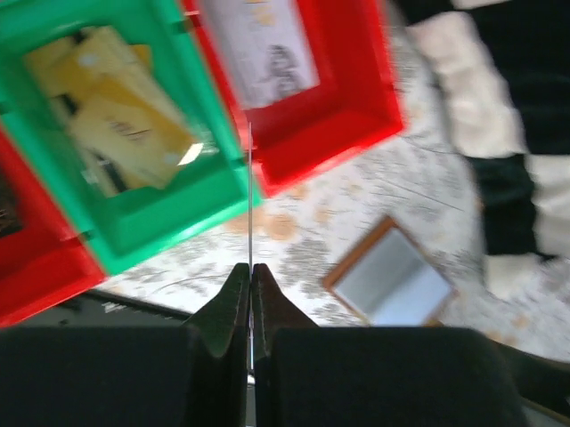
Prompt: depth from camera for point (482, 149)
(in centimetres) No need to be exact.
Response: 37 centimetres

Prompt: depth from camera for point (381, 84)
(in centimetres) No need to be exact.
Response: 27 centimetres

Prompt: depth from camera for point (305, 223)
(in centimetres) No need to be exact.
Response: 38 centimetres

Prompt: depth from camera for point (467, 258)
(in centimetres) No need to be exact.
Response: 47 centimetres

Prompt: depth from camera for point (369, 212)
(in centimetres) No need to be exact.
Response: 40 centimetres

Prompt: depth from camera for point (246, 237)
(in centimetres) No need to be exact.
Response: 37 centimetres

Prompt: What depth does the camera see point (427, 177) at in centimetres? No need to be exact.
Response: 41 centimetres

